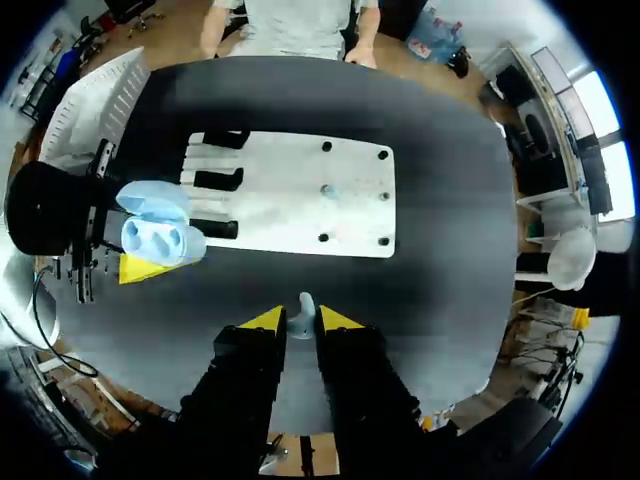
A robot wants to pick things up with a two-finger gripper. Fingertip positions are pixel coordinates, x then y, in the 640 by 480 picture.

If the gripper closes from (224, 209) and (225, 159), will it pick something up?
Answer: Yes

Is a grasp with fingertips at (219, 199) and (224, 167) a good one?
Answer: Yes

